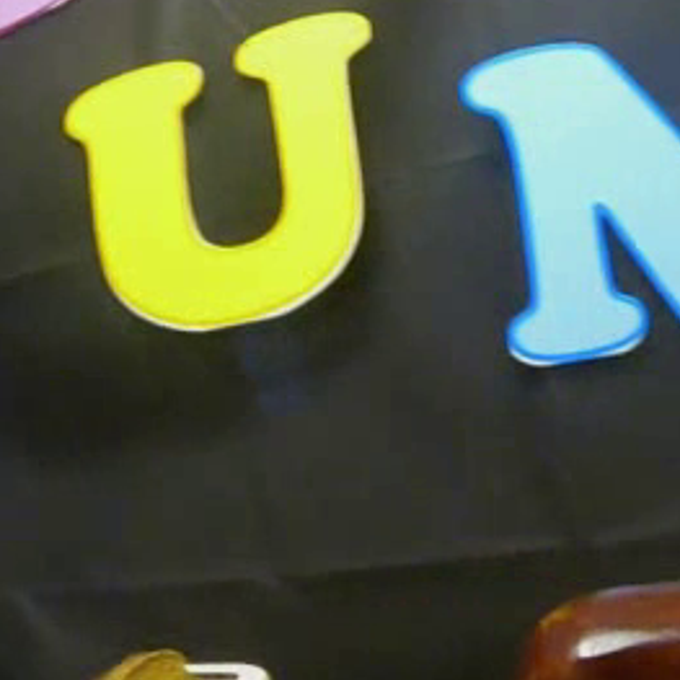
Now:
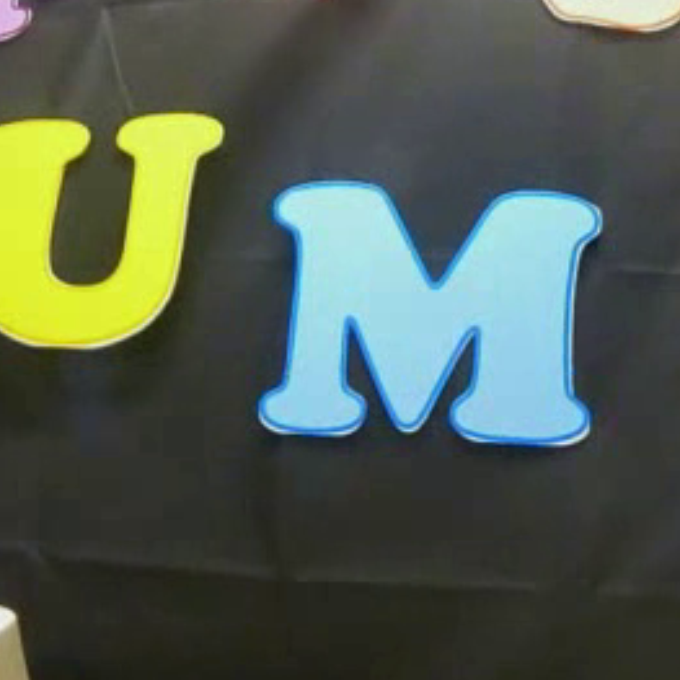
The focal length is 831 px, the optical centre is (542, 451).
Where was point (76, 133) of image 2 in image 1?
[183, 71]
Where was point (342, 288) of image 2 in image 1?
[579, 171]
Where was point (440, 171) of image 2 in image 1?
[657, 15]
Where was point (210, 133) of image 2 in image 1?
[353, 29]
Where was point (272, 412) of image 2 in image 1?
[527, 341]
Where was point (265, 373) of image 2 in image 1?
[505, 296]
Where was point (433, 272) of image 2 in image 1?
out of view
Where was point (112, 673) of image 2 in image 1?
out of view
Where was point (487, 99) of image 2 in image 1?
out of view
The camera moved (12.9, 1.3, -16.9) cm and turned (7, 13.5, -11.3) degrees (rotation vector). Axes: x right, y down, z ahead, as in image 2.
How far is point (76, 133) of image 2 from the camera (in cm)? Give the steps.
Match in image 1: (183, 71)
Lens distortion: too large to triangulate
Depth ≈ 80.9 cm
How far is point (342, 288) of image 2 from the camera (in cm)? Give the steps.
Match in image 1: (579, 171)
Lens distortion: too large to triangulate
Depth ≈ 83.7 cm
